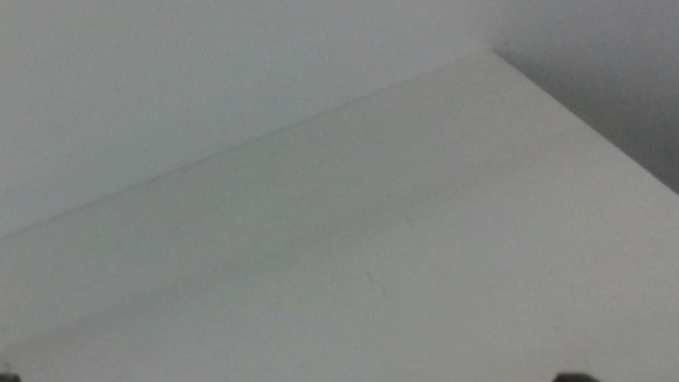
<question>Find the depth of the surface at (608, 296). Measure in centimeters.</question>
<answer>38.5</answer>
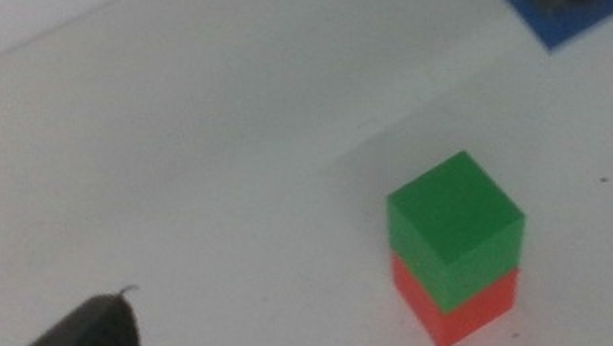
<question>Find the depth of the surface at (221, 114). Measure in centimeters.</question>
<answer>62.6</answer>
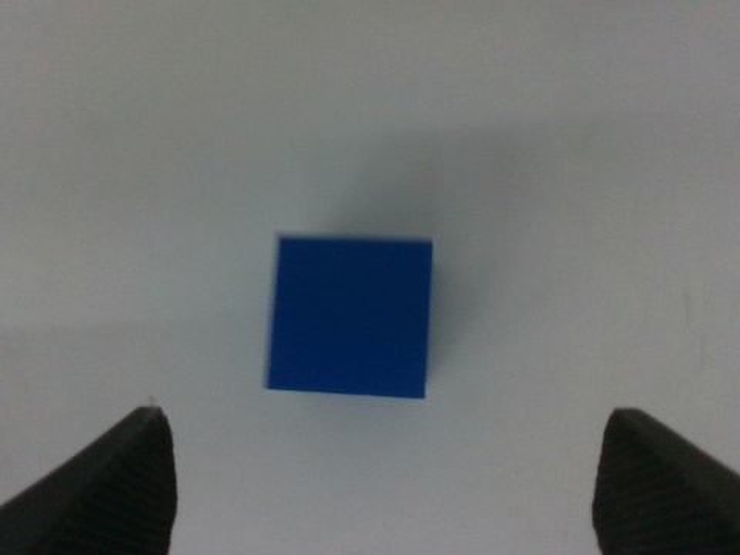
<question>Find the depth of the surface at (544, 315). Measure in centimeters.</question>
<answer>26.3</answer>
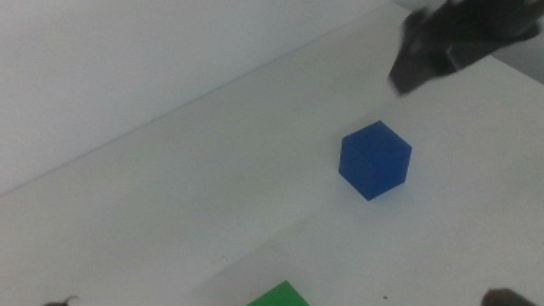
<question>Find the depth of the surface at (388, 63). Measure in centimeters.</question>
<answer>81.0</answer>
